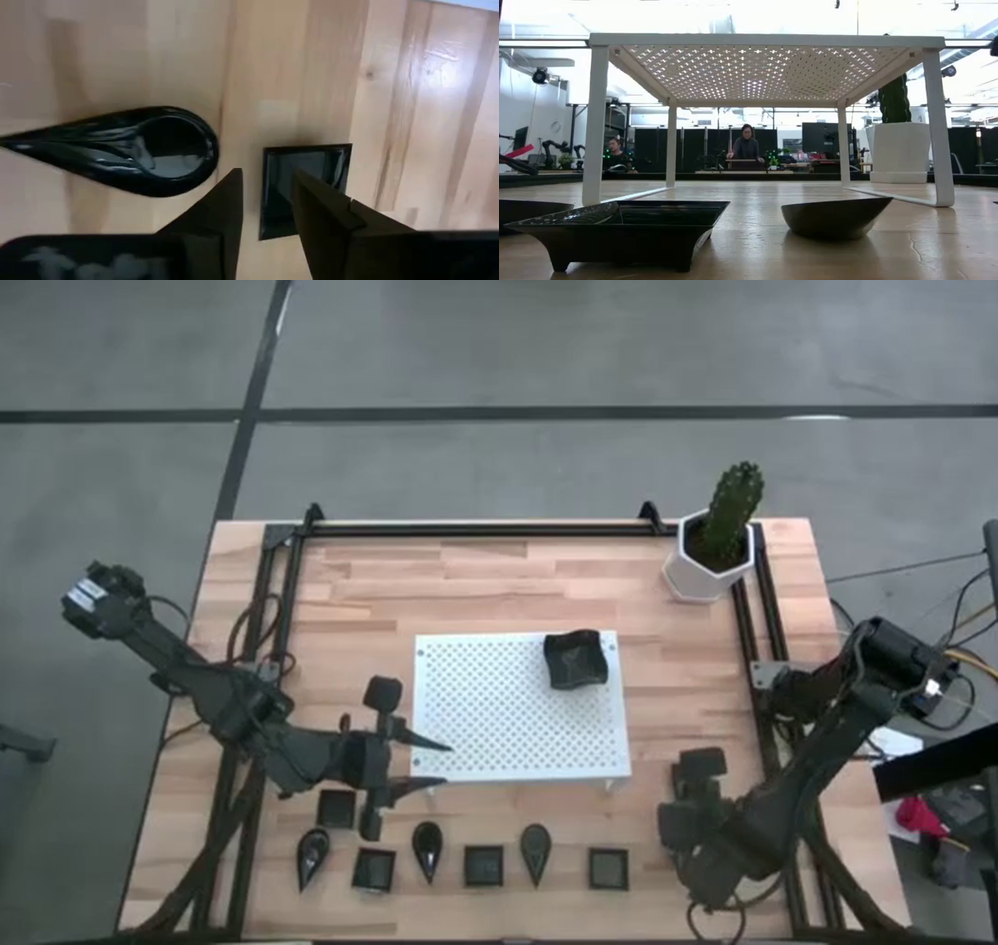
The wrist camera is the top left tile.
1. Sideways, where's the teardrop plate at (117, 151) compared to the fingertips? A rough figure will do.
7 cm to the left
